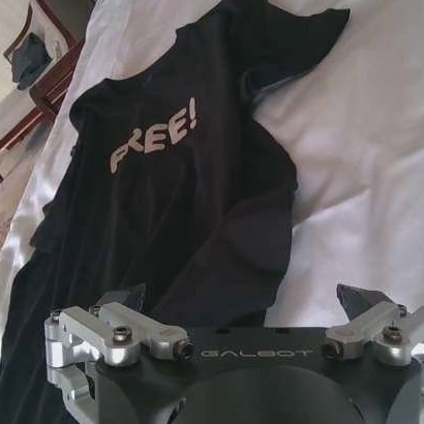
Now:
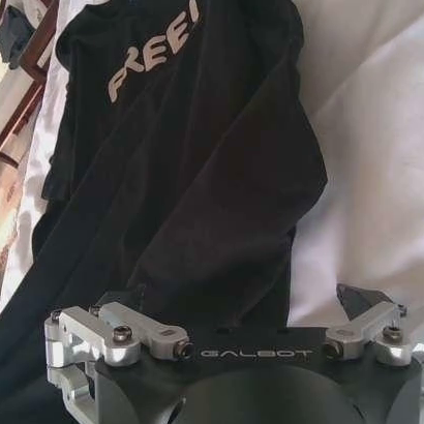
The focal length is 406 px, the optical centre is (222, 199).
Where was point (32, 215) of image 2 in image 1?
[15, 255]
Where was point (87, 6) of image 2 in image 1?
[105, 79]
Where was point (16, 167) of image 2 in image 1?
[0, 181]
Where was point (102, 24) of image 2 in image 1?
[116, 98]
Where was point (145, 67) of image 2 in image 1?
[144, 149]
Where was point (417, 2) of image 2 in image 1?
[352, 182]
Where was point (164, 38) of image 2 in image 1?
[166, 128]
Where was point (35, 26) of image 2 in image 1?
[52, 57]
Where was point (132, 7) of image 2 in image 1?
[145, 94]
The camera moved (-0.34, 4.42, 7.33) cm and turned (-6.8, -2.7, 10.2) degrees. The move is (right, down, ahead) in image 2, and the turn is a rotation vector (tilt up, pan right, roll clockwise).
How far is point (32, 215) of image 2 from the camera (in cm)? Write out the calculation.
In image 1: (15, 255)
Lens distortion: small
Corrected for the turn = (15, 255) rotated by (6.8, 2.7, -10.2) degrees = (50, 239)
Parallax in y = 239 - 215 = 24 px
Pixels from centre = 239 - 199 = 40 px
Depth = (focal length * move down - pixels from centre * move ahead) / parallax = (406 * 4.42 - 40 * 7.33) / 24 = (1794.52 - 293.2) / 24 = 1501.32 / 24 = 62.6 cm
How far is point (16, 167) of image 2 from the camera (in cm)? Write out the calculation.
In image 1: (0, 181)
Lens distortion: small
Corrected for the turn = (0, 181) rotated by (6.8, 2.7, -10.2) degrees = (19, 171)
Parallax in y = 171 - 167 = 4 px, too small to triangulate
Estimated depth: about 386.6 cm
